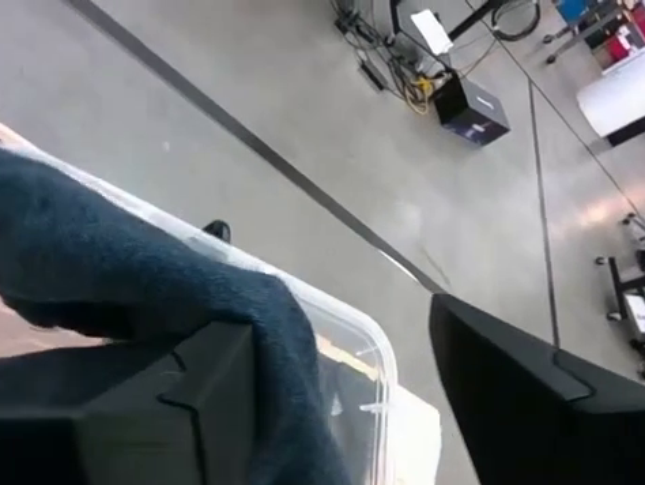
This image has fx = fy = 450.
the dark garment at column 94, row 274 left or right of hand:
Left
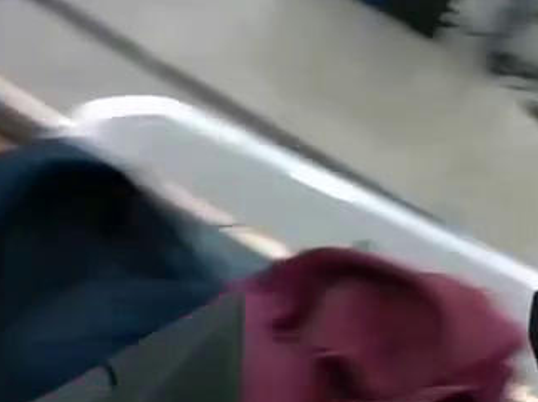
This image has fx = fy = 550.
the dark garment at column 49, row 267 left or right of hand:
Left
